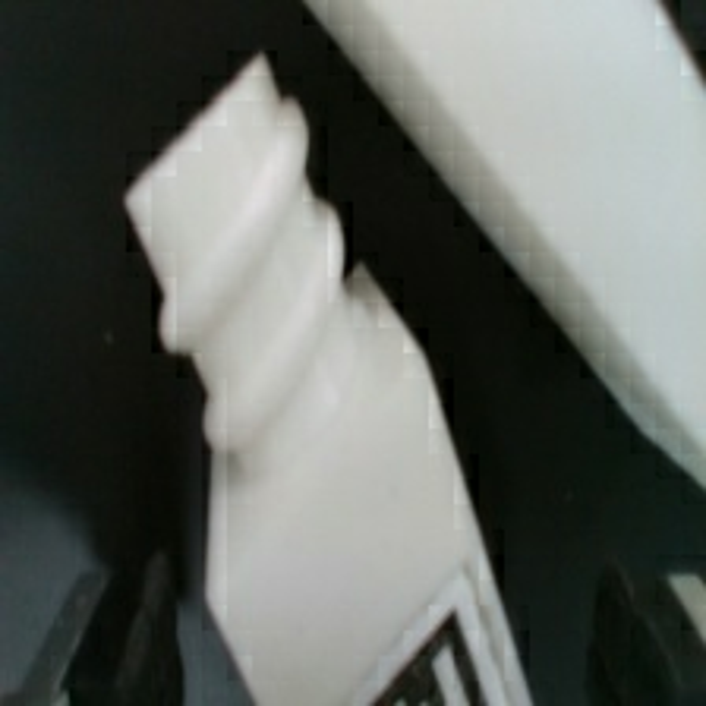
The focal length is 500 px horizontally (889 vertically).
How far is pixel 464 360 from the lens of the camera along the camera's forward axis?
0.10 m

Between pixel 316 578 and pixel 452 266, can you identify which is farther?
pixel 452 266

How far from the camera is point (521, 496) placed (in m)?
0.10

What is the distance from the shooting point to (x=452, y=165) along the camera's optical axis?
0.249 feet

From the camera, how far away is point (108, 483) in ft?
0.27

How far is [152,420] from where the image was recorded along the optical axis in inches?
3.23

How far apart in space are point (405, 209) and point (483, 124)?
27 mm

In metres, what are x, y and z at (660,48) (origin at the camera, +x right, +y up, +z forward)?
(0.038, 0.021, 0.063)

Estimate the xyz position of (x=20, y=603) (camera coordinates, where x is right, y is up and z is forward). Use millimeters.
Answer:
(-55, -24, 81)

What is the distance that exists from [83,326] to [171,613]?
0.097 feet

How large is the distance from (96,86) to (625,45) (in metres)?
0.07

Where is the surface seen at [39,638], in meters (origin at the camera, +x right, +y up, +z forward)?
(-0.053, -0.027, 0.083)

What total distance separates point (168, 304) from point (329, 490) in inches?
0.96

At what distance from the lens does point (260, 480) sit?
6.5 centimetres

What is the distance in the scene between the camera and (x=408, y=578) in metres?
0.07

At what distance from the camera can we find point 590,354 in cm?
9.5

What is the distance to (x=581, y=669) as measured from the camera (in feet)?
0.38

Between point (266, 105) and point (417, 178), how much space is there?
3.3 centimetres

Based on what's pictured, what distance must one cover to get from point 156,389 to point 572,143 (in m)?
0.07

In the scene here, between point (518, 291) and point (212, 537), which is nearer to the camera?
point (212, 537)

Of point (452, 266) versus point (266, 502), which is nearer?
point (266, 502)
